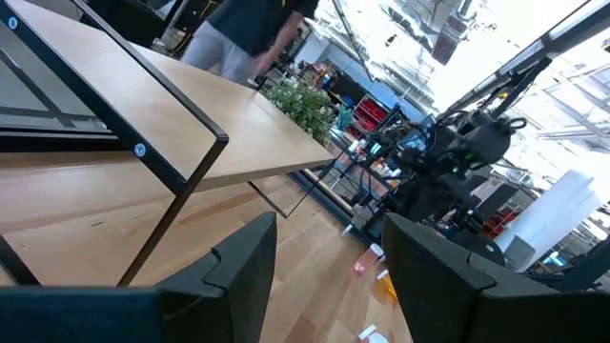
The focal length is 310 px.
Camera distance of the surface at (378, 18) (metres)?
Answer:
about 3.570 m
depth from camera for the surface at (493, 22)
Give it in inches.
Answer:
about 111.0 in
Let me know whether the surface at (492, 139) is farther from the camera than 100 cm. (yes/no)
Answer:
no
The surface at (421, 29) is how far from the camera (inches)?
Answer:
about 129.6 in
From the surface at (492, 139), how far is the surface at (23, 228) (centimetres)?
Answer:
about 67.4 cm
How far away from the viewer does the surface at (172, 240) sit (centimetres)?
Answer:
about 34.1 cm
